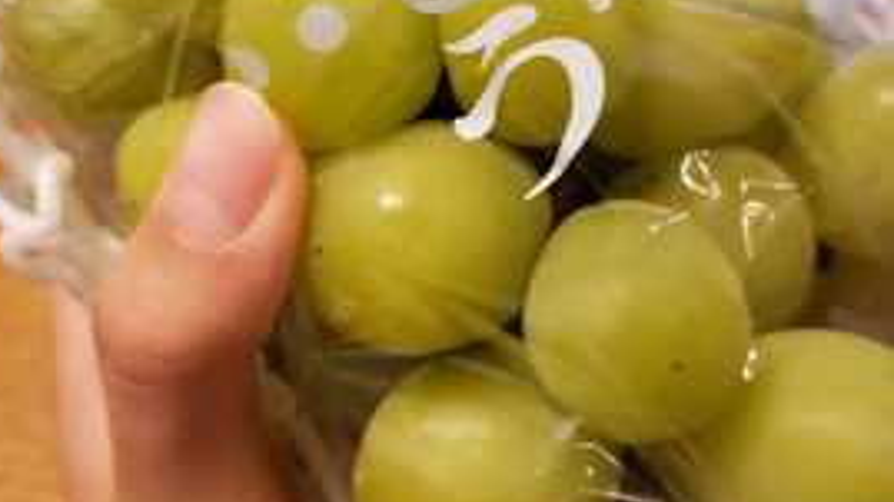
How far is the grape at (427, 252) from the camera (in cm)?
11.3
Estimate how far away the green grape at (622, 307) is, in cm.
12.0
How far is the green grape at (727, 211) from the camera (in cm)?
14.0
